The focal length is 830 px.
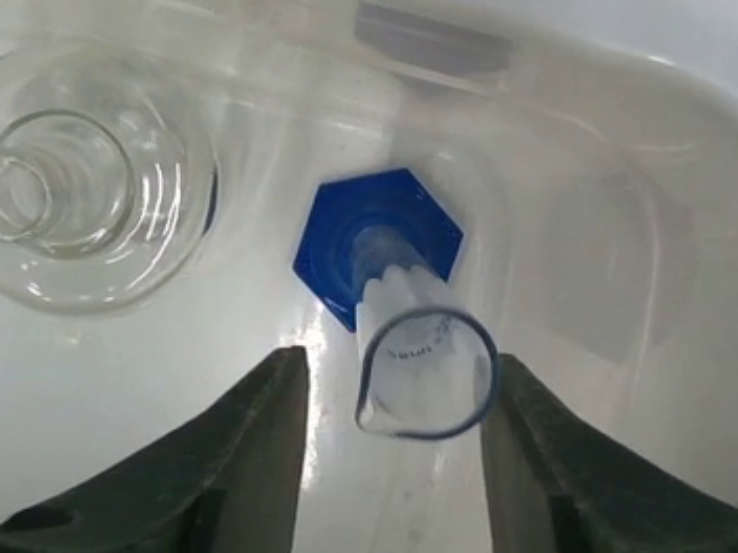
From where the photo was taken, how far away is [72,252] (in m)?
0.22

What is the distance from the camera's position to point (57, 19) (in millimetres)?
271

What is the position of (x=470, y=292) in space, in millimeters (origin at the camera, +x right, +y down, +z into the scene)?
(36, 5, 289)

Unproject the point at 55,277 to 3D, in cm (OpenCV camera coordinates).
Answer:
(-8.6, 0.0, 22.9)

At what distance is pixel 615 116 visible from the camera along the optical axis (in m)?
0.13

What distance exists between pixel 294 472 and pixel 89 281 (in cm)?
11.9

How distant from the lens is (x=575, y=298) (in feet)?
0.95

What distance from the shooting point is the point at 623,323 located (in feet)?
0.96

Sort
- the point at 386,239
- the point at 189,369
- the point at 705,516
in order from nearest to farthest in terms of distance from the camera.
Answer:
the point at 705,516 → the point at 386,239 → the point at 189,369

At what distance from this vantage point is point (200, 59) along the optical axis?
275 millimetres

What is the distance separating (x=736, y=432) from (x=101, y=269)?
166 mm

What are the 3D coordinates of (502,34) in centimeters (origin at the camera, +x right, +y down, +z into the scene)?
(1.7, -3.2, 10.7)

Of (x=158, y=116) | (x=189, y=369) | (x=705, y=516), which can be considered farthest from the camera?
(x=189, y=369)

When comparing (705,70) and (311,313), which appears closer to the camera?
(705,70)

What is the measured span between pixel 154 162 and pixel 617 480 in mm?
174

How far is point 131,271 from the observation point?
0.23 m

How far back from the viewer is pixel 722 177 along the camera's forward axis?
121mm

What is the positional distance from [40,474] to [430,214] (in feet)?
0.55

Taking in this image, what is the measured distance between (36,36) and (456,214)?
0.15 m

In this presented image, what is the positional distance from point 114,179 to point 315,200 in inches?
3.08

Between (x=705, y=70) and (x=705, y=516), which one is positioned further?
(x=705, y=70)

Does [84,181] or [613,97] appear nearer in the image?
[613,97]

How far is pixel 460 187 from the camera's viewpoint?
0.28 m
